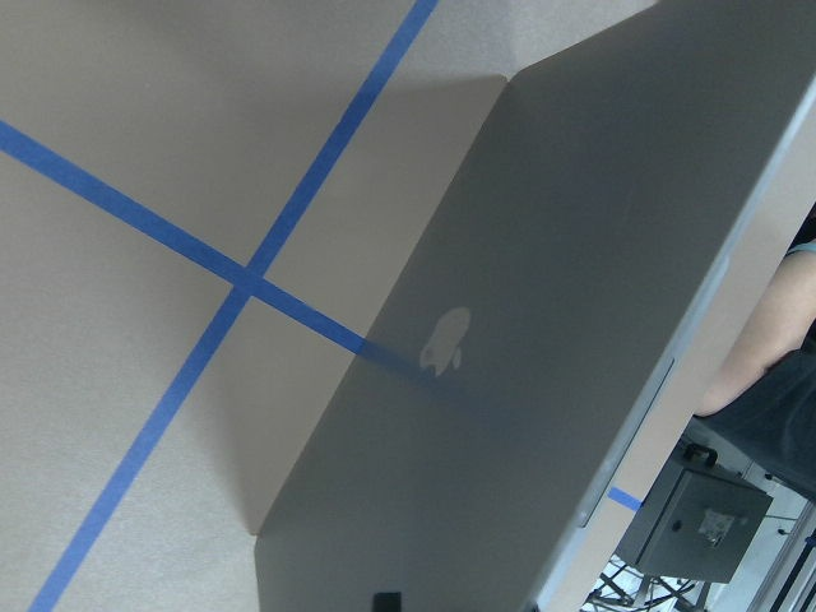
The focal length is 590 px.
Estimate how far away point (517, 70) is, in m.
0.34
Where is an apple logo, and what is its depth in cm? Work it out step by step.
Pixel: (443, 351)
Opposite edges: (435, 368), (467, 309)
Span in the image = sqrt((467 - 435)^2 + (368 - 309)^2) = 67 px
Physical span: about 2.8 cm
Distance = focal length * physical span / span in the image = 590 * 2.8 / 67 = 24.7 cm
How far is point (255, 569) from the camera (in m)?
0.33
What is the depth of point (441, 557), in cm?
17.6
